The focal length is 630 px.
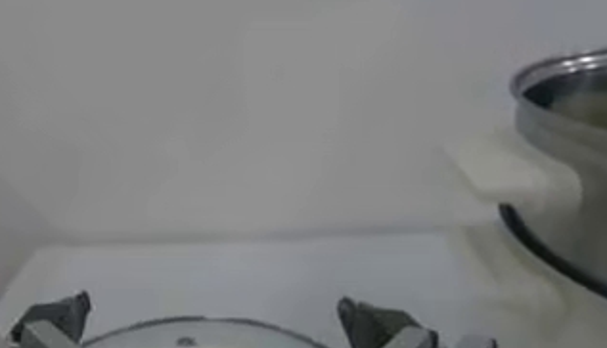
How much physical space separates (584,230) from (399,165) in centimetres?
35.3

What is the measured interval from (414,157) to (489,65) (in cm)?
11.1

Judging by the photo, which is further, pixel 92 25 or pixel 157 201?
pixel 157 201

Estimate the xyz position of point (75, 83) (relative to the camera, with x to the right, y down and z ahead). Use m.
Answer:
(-0.236, -0.094, 0.620)

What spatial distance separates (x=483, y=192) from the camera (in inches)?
12.43

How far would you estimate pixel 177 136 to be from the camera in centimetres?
64.3

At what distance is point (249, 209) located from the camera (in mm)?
670

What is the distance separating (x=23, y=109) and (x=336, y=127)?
1.071 feet

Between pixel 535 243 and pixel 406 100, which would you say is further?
pixel 406 100

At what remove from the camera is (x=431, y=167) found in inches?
26.16

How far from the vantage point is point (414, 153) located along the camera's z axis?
0.659 m

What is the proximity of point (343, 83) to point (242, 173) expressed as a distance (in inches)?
5.41

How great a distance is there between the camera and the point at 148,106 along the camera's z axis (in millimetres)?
631

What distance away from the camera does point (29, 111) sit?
0.627 m

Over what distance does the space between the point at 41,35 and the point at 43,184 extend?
0.162 m

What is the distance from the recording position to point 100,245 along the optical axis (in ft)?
2.166

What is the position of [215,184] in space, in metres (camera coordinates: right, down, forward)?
(-0.095, 0.011, 0.660)

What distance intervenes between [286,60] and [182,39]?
0.104 meters

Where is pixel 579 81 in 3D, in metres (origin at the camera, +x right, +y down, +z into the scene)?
(0.170, -0.059, 0.430)

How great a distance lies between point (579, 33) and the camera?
0.627 metres

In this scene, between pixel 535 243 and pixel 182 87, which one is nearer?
pixel 535 243
